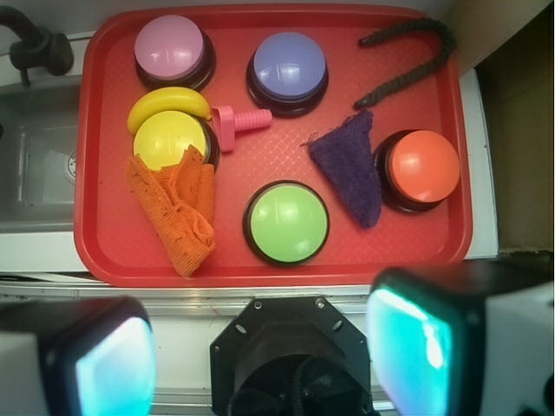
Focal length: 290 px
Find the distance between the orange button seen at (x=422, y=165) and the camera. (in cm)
approximately 26.9 cm

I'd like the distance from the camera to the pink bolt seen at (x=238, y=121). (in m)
approximately 0.287 m

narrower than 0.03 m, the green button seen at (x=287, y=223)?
no

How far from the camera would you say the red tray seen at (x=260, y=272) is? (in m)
approximately 0.291 m

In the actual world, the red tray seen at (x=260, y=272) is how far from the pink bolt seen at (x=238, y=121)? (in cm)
approximately 15.4 cm

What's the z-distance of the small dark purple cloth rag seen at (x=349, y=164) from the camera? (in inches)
approximately 11.1 in

